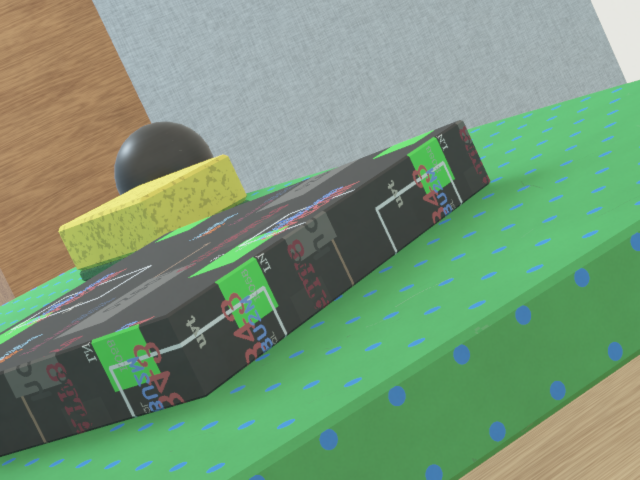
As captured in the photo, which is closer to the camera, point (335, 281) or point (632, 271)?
point (632, 271)

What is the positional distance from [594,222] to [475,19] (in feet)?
15.18

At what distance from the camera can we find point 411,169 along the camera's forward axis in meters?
0.57

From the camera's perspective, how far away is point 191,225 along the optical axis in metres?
0.68

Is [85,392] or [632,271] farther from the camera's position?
[85,392]

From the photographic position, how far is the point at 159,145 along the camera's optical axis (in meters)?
1.00

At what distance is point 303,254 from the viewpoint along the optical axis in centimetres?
51.1

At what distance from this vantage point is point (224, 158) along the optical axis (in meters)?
0.89

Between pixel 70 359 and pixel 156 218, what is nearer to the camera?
pixel 70 359

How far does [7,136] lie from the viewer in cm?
210.1

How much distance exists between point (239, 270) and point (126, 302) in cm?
5.7

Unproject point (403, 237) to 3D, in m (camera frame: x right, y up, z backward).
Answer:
(0.028, 0.001, -0.553)

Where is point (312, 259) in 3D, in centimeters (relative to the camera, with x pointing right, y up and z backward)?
(-0.2, -0.6, -51.4)

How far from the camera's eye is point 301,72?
14.427ft

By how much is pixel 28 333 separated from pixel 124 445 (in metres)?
0.13

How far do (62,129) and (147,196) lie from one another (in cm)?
130.5

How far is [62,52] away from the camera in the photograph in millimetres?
2149
